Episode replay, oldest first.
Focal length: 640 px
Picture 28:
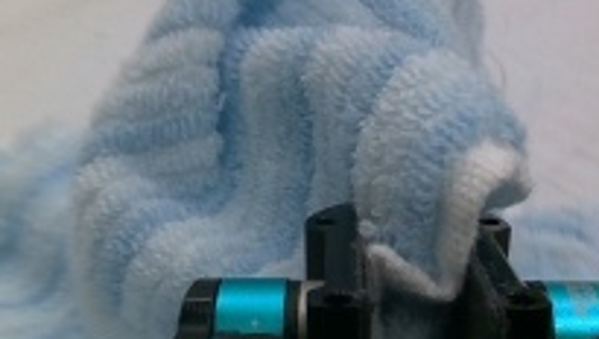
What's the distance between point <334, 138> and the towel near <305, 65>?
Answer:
16 millimetres
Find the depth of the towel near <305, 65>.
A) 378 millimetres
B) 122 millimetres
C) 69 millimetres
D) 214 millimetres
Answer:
B
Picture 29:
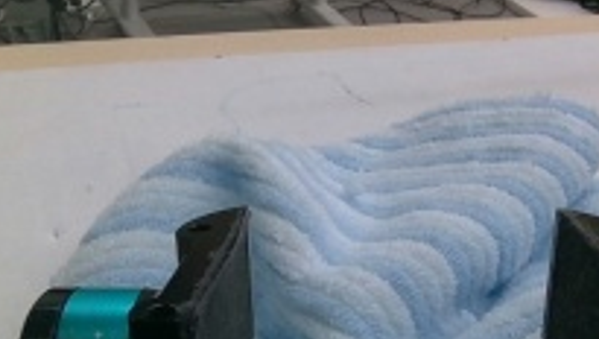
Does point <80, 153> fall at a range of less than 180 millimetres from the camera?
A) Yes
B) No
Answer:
B
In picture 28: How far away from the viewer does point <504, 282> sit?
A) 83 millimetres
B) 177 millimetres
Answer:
A
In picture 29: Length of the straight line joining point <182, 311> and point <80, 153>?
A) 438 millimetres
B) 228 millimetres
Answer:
B
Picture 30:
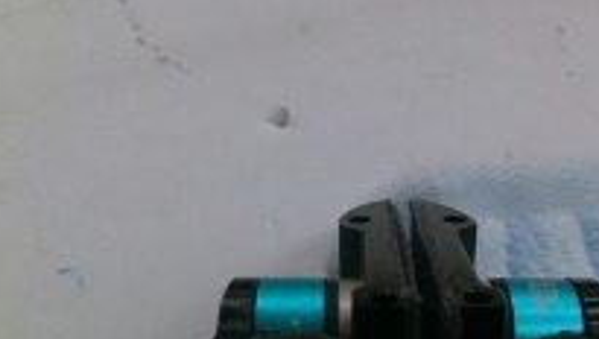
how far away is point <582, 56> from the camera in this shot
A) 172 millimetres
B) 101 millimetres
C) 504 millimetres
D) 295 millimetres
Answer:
A
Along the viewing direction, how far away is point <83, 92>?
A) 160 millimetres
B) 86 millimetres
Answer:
A
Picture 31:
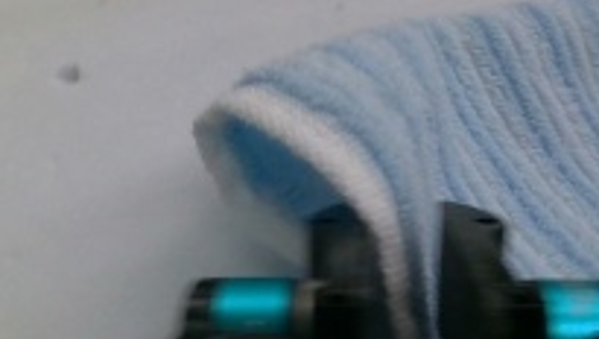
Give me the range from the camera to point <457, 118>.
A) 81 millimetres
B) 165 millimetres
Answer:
B
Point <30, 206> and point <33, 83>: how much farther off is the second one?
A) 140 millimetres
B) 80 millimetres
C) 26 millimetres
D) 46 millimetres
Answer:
C
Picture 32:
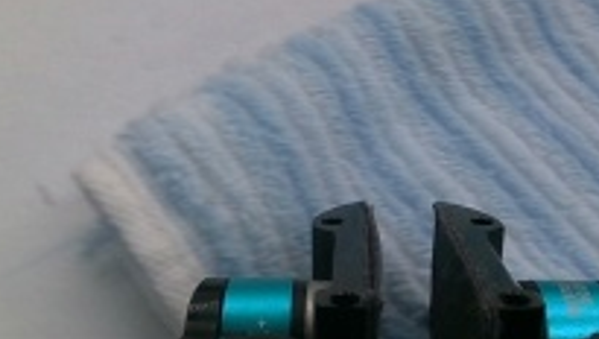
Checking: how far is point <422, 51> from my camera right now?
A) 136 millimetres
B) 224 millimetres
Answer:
A
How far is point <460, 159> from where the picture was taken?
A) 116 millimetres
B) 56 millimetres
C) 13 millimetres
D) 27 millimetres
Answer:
A
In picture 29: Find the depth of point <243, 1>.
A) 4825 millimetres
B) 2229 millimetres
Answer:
B
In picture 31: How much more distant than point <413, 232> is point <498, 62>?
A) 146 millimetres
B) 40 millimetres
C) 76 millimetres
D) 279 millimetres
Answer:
C
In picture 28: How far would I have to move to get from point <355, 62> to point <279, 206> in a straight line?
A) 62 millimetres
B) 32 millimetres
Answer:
B
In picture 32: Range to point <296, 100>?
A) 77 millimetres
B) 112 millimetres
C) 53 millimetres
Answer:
B
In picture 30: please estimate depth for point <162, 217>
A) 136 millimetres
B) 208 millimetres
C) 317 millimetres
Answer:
A
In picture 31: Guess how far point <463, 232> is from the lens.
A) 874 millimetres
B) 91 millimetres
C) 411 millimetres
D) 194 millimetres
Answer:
B
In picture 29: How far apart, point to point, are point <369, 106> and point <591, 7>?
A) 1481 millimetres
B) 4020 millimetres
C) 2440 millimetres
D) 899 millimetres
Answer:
C
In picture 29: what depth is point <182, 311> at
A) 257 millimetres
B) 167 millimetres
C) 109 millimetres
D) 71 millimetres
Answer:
D
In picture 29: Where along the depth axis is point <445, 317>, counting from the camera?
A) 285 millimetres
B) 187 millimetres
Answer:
B
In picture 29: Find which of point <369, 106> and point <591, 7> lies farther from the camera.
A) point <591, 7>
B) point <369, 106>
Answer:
A
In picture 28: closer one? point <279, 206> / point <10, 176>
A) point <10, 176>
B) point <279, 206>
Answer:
B
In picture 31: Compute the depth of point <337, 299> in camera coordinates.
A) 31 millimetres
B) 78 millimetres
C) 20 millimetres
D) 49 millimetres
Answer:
B
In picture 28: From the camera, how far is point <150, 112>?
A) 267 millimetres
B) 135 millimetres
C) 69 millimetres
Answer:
B
